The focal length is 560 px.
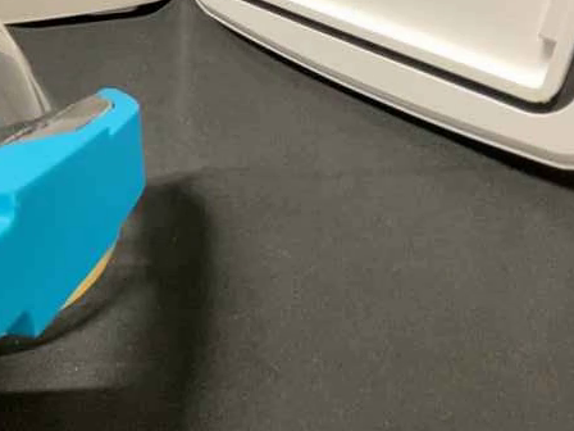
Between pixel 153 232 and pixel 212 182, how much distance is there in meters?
0.034

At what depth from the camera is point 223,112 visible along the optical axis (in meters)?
0.262

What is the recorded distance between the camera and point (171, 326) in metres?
0.173

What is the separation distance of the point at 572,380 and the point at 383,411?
53 mm

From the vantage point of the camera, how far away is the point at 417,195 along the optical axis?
21.9cm

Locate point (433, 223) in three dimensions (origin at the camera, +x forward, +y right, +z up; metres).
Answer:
(0.207, 0.053, -0.003)

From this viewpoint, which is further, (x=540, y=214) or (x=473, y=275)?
(x=540, y=214)

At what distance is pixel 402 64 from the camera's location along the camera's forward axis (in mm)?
240

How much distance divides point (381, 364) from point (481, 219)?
2.92 inches

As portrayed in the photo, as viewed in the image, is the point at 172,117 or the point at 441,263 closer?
the point at 441,263

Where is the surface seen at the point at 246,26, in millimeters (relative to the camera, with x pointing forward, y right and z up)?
(305, -22, 105)

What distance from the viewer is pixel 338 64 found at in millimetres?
266

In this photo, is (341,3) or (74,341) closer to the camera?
(74,341)

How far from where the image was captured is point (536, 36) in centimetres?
19.8

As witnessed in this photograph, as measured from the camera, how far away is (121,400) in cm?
15.5

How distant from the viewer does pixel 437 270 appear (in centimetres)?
19.1

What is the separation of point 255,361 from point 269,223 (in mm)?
57

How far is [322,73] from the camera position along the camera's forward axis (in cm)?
27.9

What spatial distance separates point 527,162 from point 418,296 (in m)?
0.088

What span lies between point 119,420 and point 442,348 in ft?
0.306

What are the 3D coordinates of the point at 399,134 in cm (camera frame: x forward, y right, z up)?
(24.9, 4.9, 3.6)

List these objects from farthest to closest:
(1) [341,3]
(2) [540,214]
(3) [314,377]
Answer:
1. (1) [341,3]
2. (2) [540,214]
3. (3) [314,377]

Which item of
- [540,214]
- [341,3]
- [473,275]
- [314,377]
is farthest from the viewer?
[341,3]
